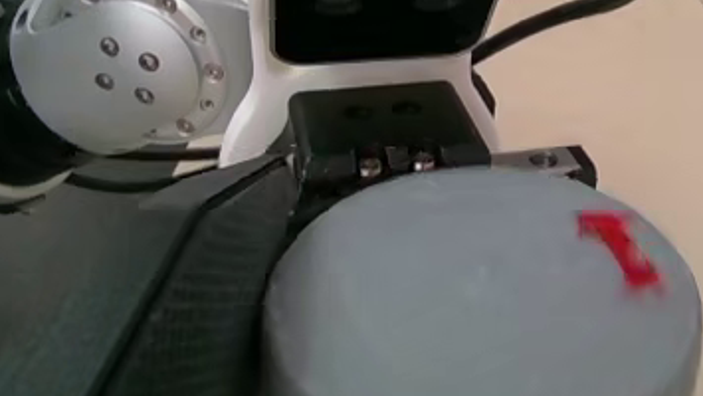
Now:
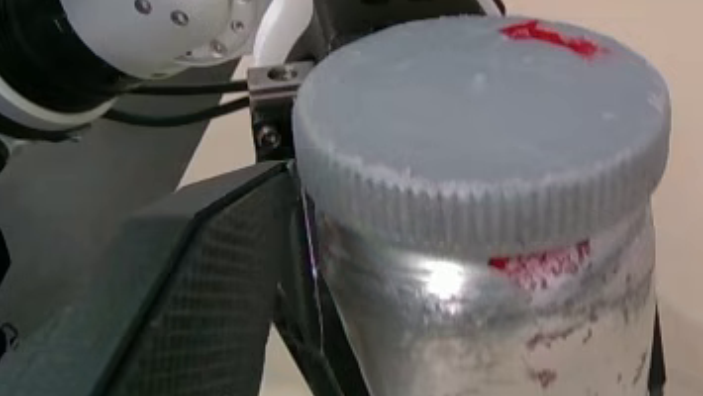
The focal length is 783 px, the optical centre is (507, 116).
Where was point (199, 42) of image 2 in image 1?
[164, 121]
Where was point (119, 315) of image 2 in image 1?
on the gripper
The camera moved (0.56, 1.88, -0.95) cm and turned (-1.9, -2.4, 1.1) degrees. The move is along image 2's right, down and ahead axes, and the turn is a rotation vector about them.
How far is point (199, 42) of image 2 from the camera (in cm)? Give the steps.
In image 1: (164, 121)
Lens distortion: small
With the camera's turn undone = (164, 121) rotated by (1.9, 2.4, -1.1) degrees = (202, 101)
Disparity in y = 101 − 42 = 59 px
Pixels from centre = 101 − 116 = -15 px
Depth = (focal length × move down − pixels from centre × move ahead) / disparity = (783 × 1.88 − (-15) × (-0.95)) / 59 = (1472.04 − 14.25) / 59 = 1457.79 / 59 = 24.7 cm
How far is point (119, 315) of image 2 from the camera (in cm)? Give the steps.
In image 1: it moves with the camera, so can't triangulate
Depth by eye ≈ 6.2 cm
